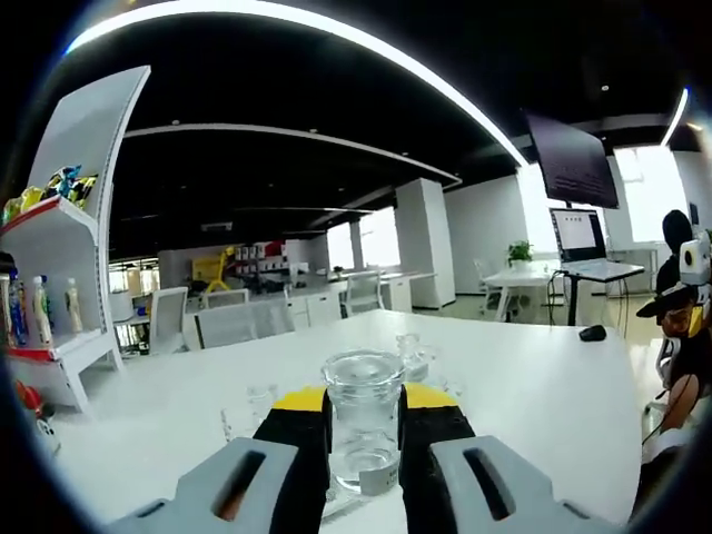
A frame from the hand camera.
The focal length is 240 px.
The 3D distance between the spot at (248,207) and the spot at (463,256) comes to 4.84 m.
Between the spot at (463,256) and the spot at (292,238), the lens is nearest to the spot at (463,256).
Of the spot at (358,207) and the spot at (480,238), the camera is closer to the spot at (480,238).
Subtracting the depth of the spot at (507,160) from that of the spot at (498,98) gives -1.60 m.
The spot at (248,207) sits 4.42 m from the camera.
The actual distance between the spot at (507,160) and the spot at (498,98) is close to 1.95 m.
